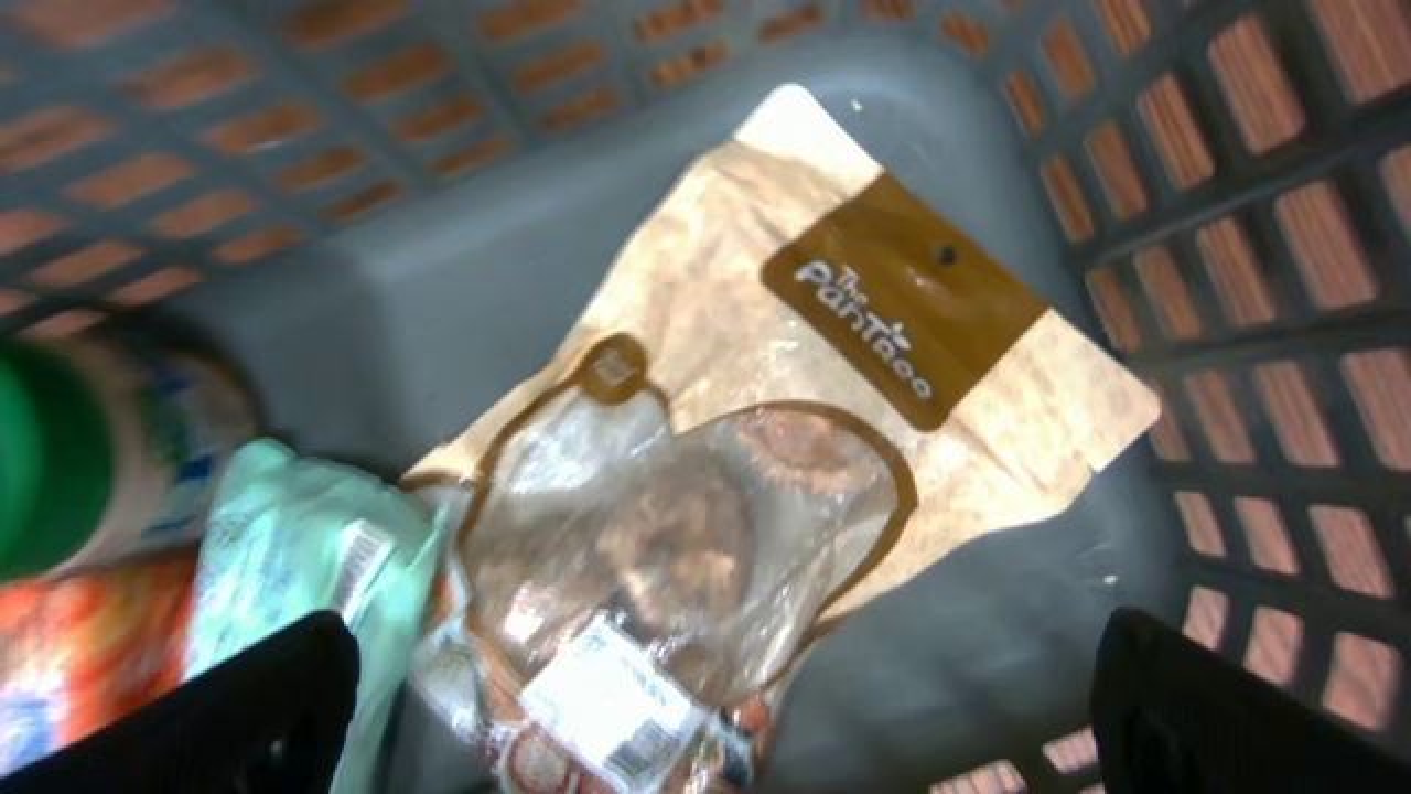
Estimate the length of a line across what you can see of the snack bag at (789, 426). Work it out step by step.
Physical size ≈ 21.6 cm
Endpoints: (474, 742), (973, 243)
Size in the image = √((973 - 474)² + (742 - 243)²) = 706 px
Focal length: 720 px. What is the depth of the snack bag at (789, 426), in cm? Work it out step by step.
Distance from the camera = focal length · physical size / size in the image = 720 · 21.6 / 706 = 22.0 cm
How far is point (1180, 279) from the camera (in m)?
0.173
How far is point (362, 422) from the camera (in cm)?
24.9
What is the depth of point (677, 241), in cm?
22.0
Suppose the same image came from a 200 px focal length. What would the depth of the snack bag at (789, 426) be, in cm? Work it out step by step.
Distance from the camera = focal length · physical size / size in the image = 200 · 21.6 / 706 = 6.1 cm
